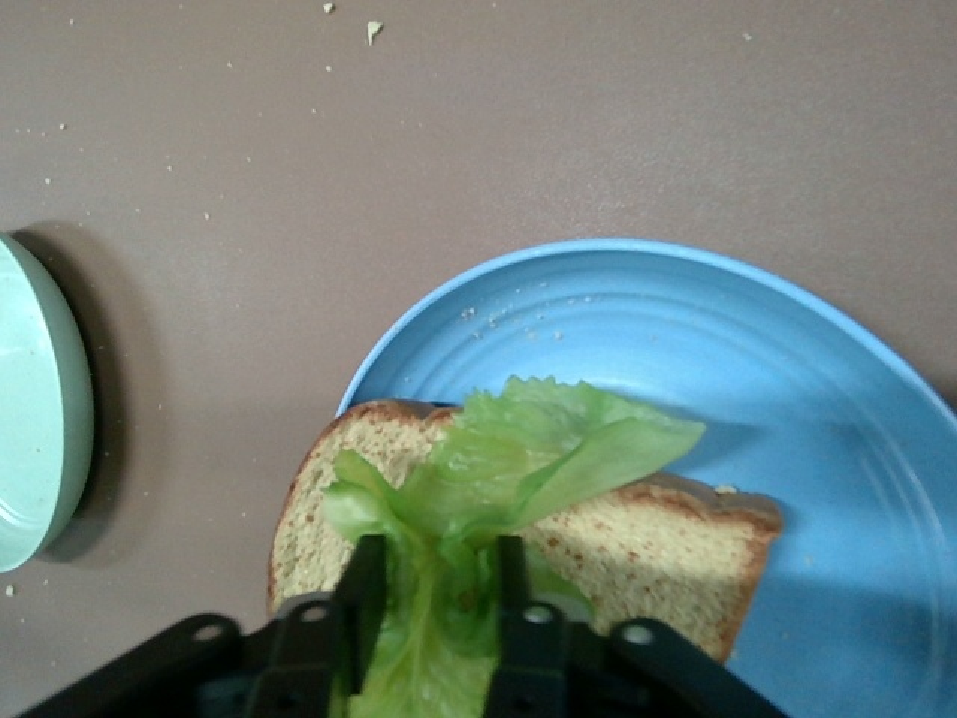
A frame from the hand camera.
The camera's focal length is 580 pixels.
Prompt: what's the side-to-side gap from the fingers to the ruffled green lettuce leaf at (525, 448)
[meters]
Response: right: 0.022

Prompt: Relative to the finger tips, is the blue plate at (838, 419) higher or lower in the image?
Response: higher

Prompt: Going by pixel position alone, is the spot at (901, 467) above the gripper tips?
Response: yes

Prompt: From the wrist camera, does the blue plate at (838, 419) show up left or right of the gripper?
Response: right

